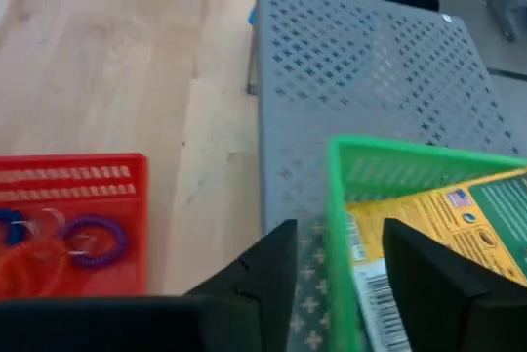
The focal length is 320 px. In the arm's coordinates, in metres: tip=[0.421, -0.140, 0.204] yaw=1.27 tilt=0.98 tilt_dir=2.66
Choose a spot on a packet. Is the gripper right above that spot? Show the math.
Packet: pixel (483, 243)
Going straight down, the gripper lands at: (260, 326)
Gap right in the picture ≈ 0.069 m
Gap up in the picture ≈ 0.007 m
Picture right, in the arm's axes = (cos(yaw), sin(yaw)) = (cos(1.27), sin(1.27)) = (0.296, 0.955)
Picture up, in the arm's axes = (-sin(yaw), cos(yaw)) = (-0.955, 0.296)
Move = gap right × picture right + gap up × picture up = 0.069 × (0.296, 0.955) + 0.007 × (-0.955, 0.296) = (0.014, 0.068) m
Goal = tip + move = (0.421, -0.140) + (0.014, 0.068) = (0.435, -0.072) m
Distance to move = √(0.014² + 0.068²) = 0.069 m
Lined up (within 0.02 m)? 0.069 ≥ 0.02, so no
